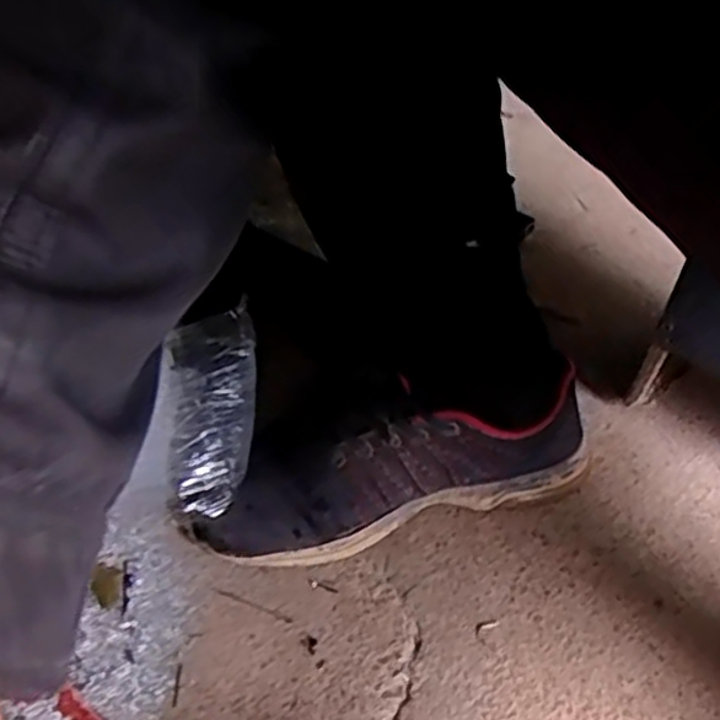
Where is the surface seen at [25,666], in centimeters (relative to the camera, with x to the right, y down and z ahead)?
(-7.6, 7.0, 17.7)

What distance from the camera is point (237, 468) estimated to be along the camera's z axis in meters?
0.512

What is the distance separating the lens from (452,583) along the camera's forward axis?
51.7 cm

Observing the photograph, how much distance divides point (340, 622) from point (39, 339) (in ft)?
1.164

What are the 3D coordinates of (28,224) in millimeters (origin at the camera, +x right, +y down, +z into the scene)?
(-77, -31, 193)

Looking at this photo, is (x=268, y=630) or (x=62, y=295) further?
(x=268, y=630)

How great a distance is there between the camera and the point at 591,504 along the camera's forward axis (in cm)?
58.0

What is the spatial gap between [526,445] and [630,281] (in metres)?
0.364

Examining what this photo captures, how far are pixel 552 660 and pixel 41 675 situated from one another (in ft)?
1.215

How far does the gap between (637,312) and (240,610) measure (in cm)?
49.0

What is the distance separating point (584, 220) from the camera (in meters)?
0.912

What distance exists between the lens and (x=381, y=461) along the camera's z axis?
1.657ft

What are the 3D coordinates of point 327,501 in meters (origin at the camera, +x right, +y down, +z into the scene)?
(-0.020, 0.092, 0.504)

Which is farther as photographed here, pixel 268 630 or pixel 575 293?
pixel 575 293

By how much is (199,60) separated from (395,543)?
1.279 feet

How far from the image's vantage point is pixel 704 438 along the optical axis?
0.647 meters

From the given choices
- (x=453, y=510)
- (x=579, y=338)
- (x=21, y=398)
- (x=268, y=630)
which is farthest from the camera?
(x=579, y=338)

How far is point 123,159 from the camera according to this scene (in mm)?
201

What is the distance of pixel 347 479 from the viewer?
505 millimetres

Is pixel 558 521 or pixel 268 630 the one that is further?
pixel 558 521

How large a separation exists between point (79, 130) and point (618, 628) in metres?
0.445

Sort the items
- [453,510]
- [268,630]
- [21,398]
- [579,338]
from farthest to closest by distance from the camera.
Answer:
1. [579,338]
2. [453,510]
3. [268,630]
4. [21,398]

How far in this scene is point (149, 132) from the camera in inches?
7.99
